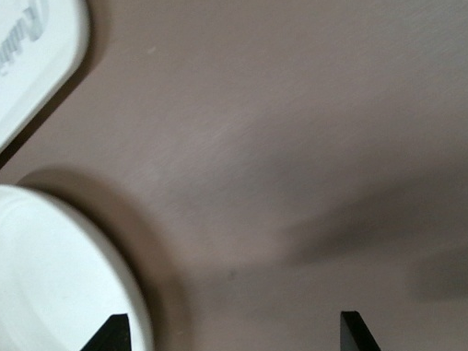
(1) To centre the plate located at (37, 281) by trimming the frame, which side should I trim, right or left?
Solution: Right.
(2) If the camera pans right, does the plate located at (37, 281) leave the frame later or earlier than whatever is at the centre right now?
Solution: Earlier.
